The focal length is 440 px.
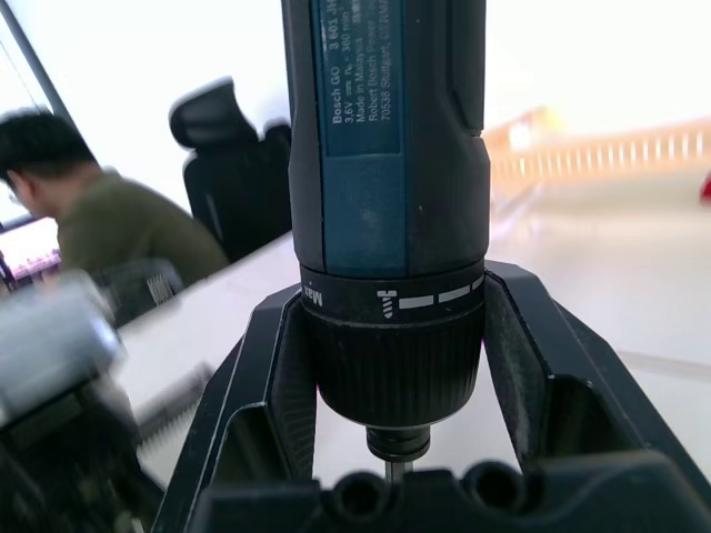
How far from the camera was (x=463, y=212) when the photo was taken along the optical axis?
7.2cm

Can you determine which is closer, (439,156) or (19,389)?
(439,156)

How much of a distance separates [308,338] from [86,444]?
8.5 centimetres

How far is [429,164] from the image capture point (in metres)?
0.07

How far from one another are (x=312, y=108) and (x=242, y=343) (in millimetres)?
40

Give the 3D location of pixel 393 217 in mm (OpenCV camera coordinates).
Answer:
(6, -7, 69)

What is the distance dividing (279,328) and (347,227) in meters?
0.02

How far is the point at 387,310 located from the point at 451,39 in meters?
0.04

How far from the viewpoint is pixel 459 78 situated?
0.217ft

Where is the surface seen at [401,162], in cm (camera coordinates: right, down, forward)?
(0.7, -1.5, 6.7)

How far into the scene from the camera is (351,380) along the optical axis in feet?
0.27

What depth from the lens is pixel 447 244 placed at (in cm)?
7.1

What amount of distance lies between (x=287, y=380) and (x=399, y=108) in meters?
0.05

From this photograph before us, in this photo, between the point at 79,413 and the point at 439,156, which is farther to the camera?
the point at 79,413

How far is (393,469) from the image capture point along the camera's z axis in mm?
95

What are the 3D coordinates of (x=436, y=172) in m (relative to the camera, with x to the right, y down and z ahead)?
(0.013, -0.014, 0.068)

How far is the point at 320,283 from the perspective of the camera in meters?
0.08

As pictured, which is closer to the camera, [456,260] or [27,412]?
[456,260]

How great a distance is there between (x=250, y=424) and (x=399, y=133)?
4.8 cm

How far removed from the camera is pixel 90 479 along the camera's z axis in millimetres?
123

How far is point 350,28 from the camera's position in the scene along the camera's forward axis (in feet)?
0.21
